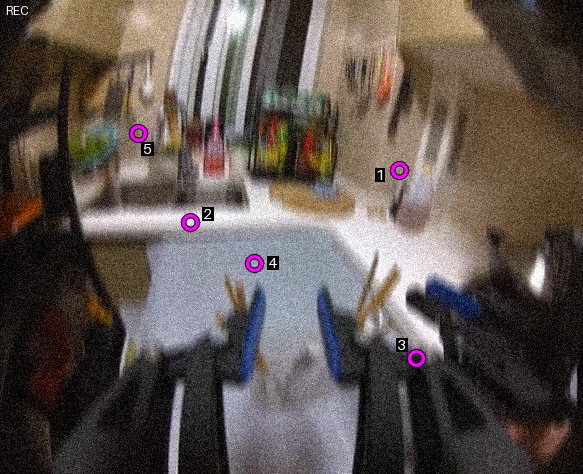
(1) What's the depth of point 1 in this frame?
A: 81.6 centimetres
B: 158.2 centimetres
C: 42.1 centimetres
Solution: A
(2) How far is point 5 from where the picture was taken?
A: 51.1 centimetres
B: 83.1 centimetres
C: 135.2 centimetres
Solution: B
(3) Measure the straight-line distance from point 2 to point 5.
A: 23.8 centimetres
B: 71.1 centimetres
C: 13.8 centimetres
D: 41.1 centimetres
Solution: B
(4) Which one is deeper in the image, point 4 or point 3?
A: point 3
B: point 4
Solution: B
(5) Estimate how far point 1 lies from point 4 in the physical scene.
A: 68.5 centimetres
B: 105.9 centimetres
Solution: A
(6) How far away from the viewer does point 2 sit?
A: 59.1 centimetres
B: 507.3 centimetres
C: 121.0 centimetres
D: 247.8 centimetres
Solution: A
